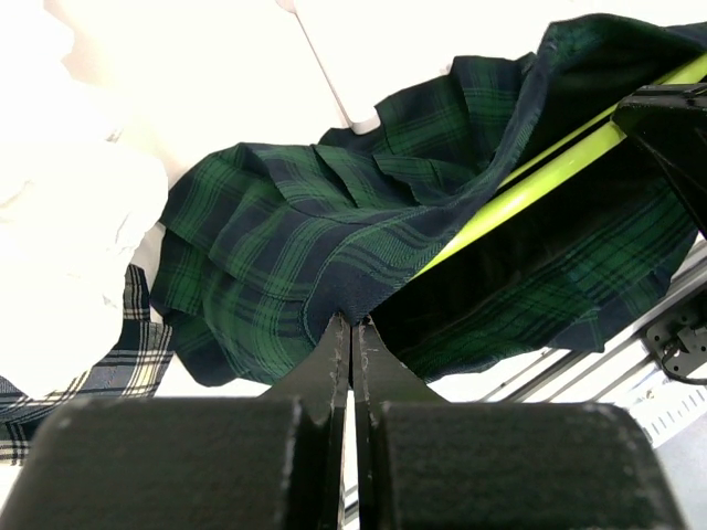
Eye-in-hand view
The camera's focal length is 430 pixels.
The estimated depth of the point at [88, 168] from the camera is 8 inches.
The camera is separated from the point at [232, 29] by 18 inches.
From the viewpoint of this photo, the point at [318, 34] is 18 inches away.
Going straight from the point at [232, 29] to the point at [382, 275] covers 17 inches.
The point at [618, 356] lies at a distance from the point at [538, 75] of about 16 inches.
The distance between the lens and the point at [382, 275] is 6 inches.
